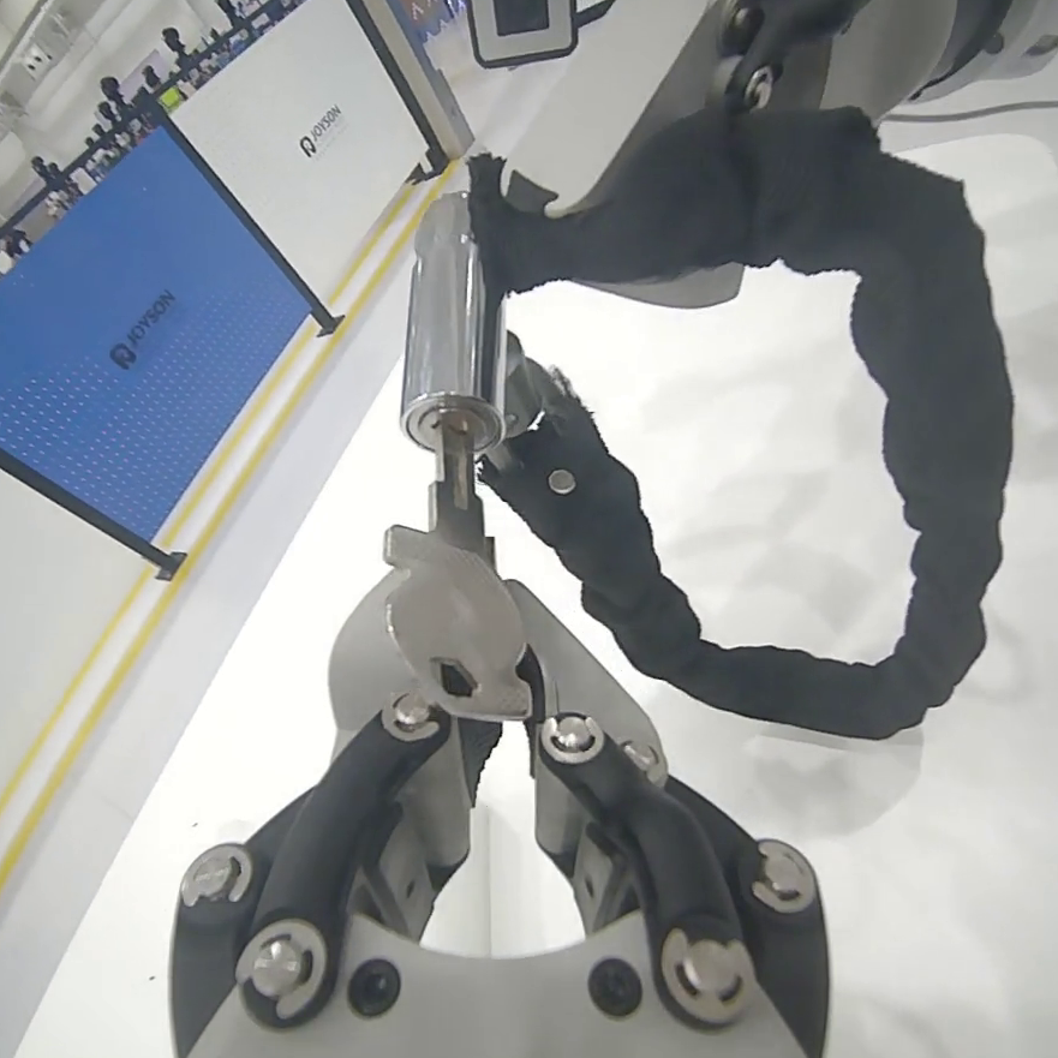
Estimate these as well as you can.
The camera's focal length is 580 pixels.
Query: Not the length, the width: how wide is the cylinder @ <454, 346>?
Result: 1.7 cm.
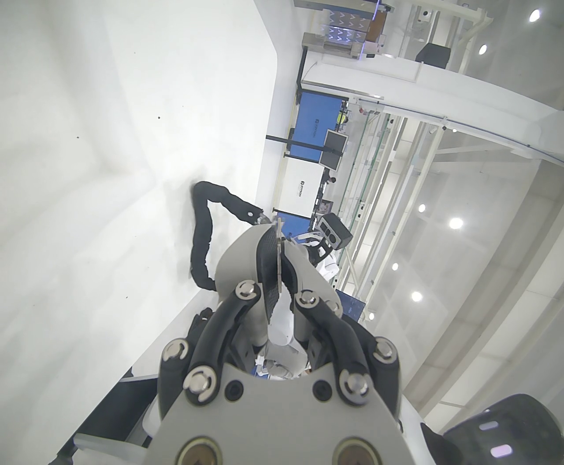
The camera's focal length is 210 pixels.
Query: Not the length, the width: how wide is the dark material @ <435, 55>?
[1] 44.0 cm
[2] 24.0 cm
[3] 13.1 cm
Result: [1]
